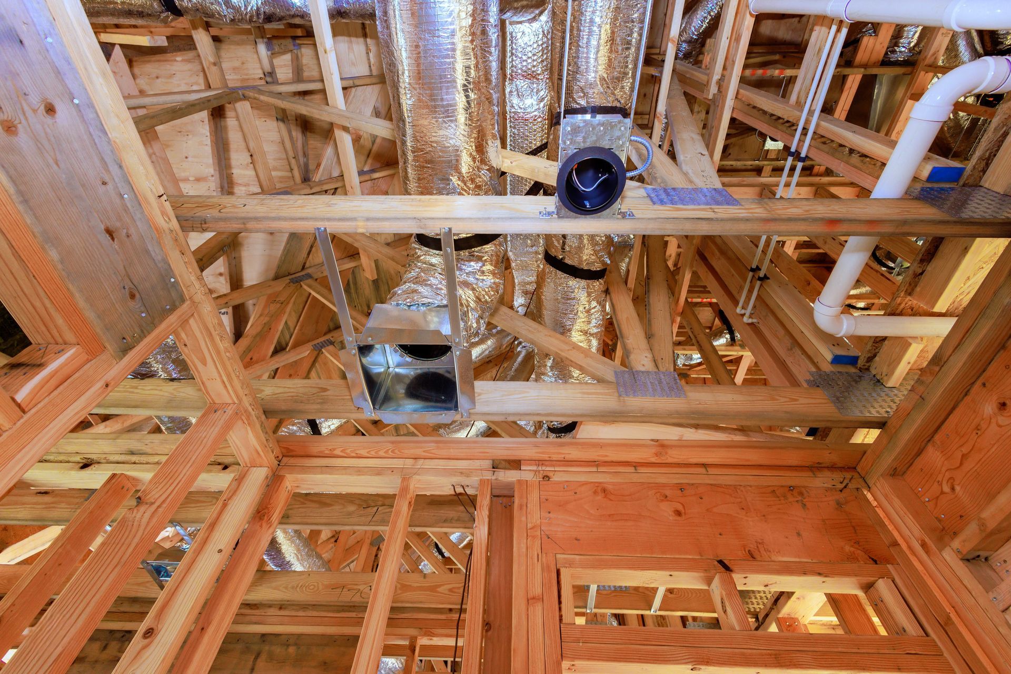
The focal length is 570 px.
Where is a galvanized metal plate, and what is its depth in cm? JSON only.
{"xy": [860, 392], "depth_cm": 161.5}
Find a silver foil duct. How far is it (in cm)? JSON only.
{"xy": [527, 89], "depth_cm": 213.9}
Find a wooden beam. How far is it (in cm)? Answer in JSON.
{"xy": [518, 402], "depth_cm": 159.2}
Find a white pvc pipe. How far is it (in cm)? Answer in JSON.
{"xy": [819, 104], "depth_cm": 176.9}
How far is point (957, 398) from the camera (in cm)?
133.4
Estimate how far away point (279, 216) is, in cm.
118.2
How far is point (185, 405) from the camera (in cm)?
154.2
